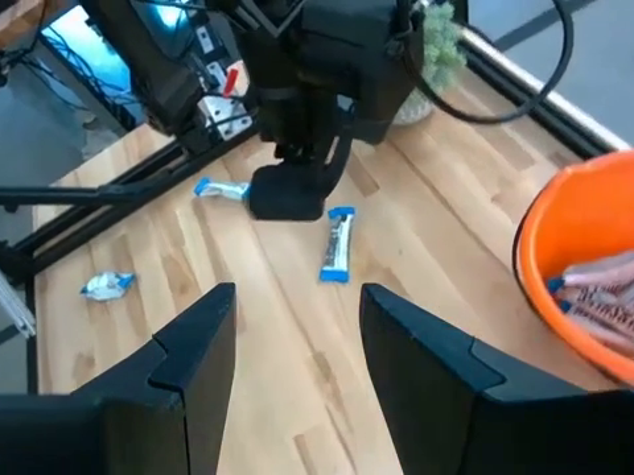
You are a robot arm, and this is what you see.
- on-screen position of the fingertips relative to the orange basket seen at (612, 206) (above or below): Below
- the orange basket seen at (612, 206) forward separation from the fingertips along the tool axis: 9.1 inches
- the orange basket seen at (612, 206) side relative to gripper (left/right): Right
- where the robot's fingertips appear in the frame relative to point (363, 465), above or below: Above
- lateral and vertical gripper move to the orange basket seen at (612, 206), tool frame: 10.3 inches right, 1.6 inches down
